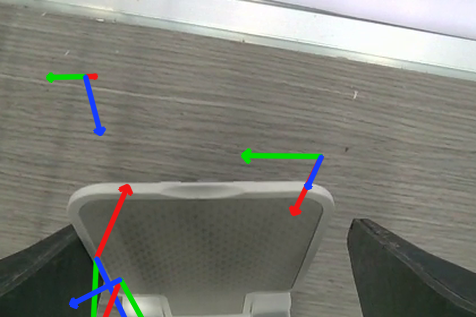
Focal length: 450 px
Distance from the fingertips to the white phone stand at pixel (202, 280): 1.9cm.
